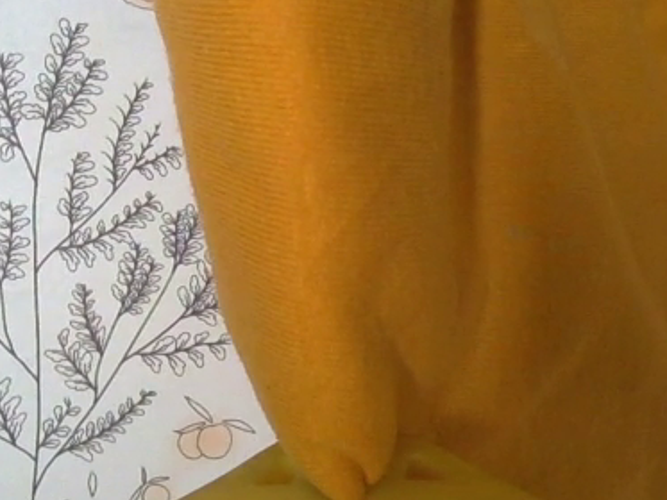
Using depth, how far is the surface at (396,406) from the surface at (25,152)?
Close to 118 mm.
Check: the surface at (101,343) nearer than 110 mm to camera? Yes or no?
No.
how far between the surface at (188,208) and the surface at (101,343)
39 mm or so.
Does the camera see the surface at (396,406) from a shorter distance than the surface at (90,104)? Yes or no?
Yes.
